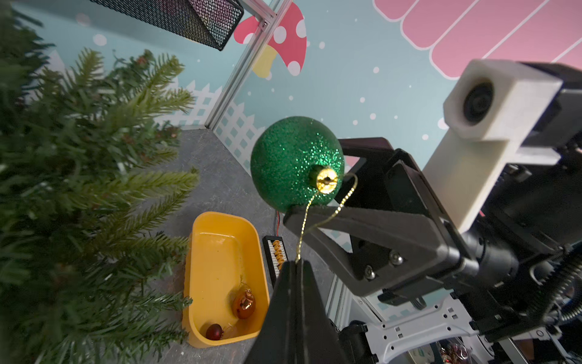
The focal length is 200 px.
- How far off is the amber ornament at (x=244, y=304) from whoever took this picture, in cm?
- It's 44.1 cm away.
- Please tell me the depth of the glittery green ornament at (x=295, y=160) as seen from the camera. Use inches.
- Its depth is about 4.2 in.
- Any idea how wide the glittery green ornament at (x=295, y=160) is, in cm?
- That'd be about 5.2 cm.
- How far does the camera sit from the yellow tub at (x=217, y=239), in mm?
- 530 mm or so.
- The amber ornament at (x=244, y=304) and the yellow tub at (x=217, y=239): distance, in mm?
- ~165 mm
